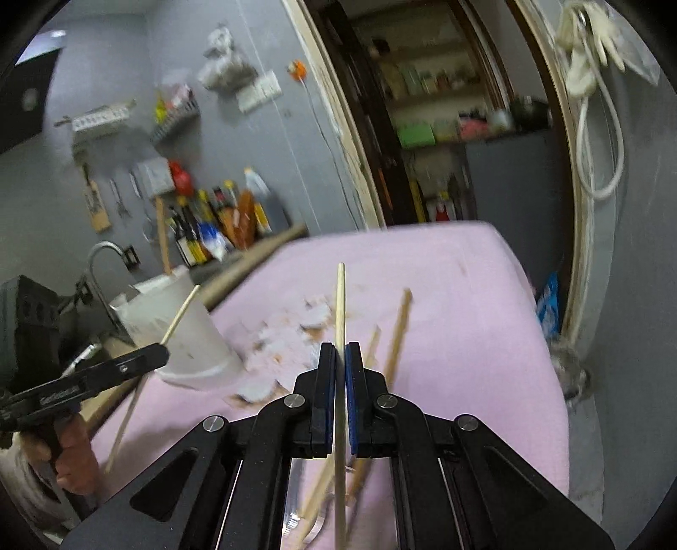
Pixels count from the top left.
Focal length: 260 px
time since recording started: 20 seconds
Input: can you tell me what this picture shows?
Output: a gripper's view of a kitchen, with a pink-covered table, a white tub, wooden sticks and bottles along the counter by a grey wall.
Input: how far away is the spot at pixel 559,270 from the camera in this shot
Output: 33.5 inches or so.
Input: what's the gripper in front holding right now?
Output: a thin, light wooden stick
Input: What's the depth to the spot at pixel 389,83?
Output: I'd say 58.8 inches.
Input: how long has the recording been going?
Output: it's been going for 20 seconds.
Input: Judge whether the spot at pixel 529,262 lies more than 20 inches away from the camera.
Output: Yes.
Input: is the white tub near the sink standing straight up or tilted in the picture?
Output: it looks tilted in the picture, since the whole camera view is slanted.
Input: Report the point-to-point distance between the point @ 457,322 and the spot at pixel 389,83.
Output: Somewhere around 78.8 inches.
